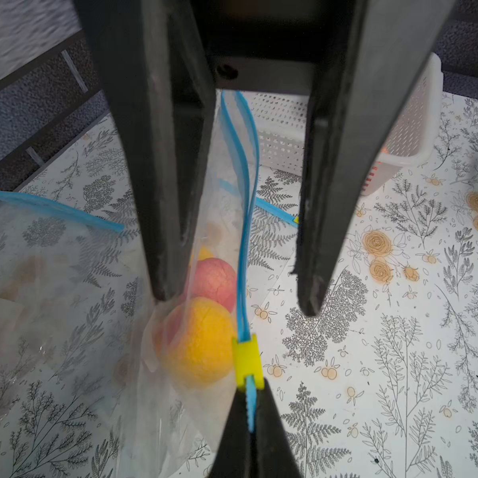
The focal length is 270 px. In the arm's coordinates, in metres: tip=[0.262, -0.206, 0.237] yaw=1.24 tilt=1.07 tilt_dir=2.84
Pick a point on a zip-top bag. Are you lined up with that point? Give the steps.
Zip-top bag: at (177, 413)
Going straight down, the gripper lands at: (263, 419)
Offset right in the image ≈ -0.090 m
Offset up in the image ≈ 0.005 m
Image right, in the arm's axes = (cos(yaw), sin(yaw)) = (cos(1.24), sin(1.24)) = (0.325, 0.946)
Image up, in the arm's axes = (-sin(yaw), cos(yaw)) = (-0.946, 0.325)
Move = offset right × image right + offset up × image up = -0.090 × (0.325, 0.946) + 0.005 × (-0.946, 0.325) = (-0.034, -0.084) m
New position = tip + move = (0.262, -0.206) + (-0.034, -0.084) = (0.228, -0.290) m
Distance to move = √((-0.034)² + (-0.084)²) = 0.091 m
Lined up (within 0.02 m)? 0.091 ≥ 0.02, so no
